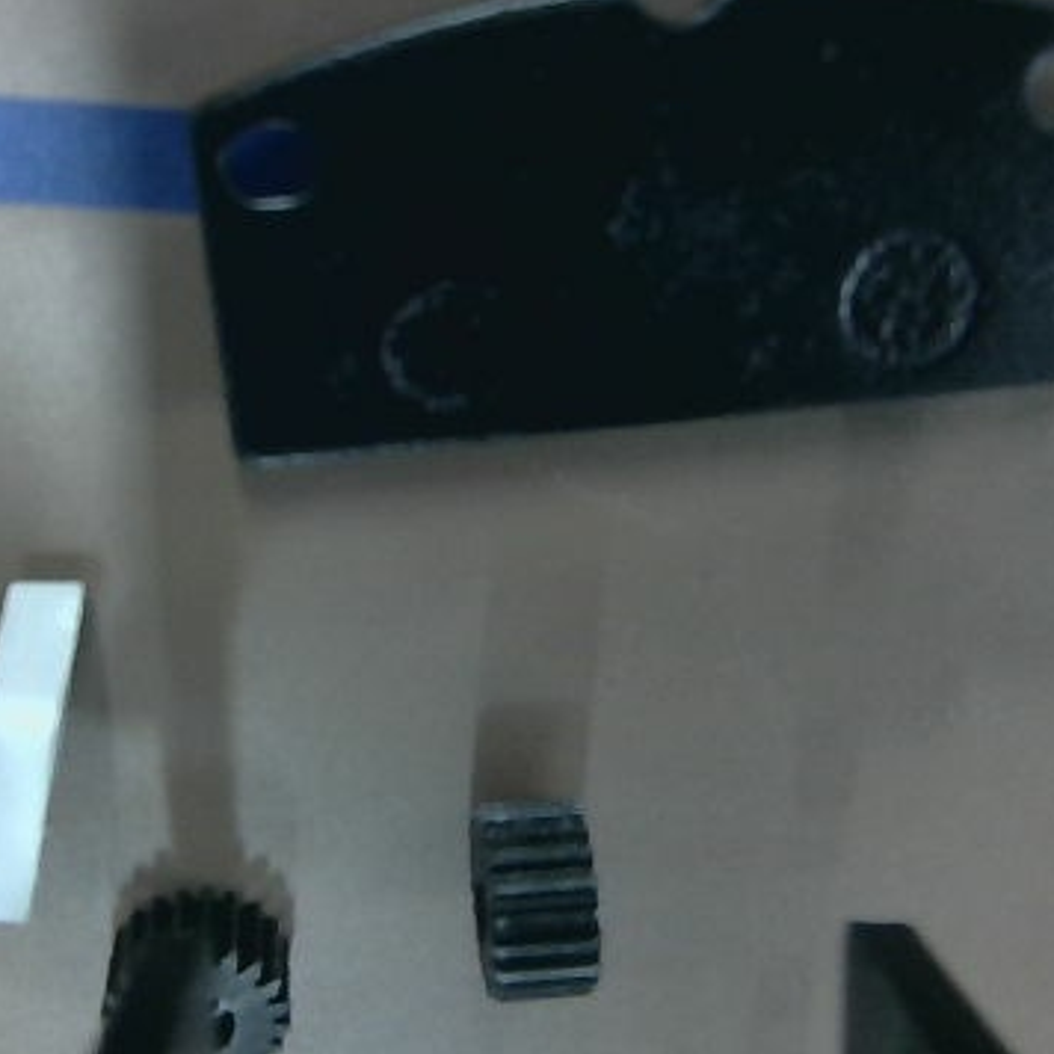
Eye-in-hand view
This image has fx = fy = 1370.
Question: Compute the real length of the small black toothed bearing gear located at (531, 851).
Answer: approximately 0.021 meters

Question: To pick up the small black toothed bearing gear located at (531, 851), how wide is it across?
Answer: approximately 0.013 meters

